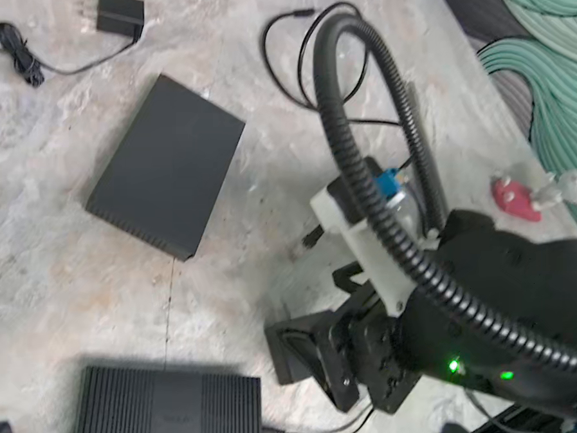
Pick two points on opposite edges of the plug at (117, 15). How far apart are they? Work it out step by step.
Actual size: about 5.0 cm
Edges: (96, 10), (144, 22)
Apparent size = sqrt((144 - 96)^2 + (22 - 10)^2) = 49 px
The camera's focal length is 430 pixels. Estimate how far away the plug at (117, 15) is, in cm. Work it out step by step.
Distance from the camera = focal length * actual size / apparent size = 430 * 5.0 / 49 = 43.9 cm
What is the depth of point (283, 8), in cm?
61.7
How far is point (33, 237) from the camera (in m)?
0.36
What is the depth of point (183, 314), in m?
0.38
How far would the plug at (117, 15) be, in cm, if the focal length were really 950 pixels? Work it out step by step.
Distance from the camera = focal length * actual size / apparent size = 950 * 5.0 / 49 = 96.9 cm
